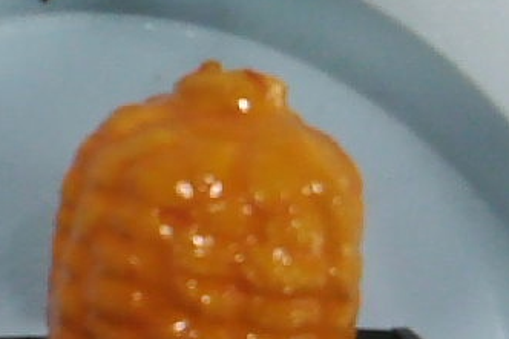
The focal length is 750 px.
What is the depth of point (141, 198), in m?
0.088
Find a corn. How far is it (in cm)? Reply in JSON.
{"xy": [204, 279], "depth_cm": 8.7}
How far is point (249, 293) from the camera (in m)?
0.088
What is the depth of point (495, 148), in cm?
13.9
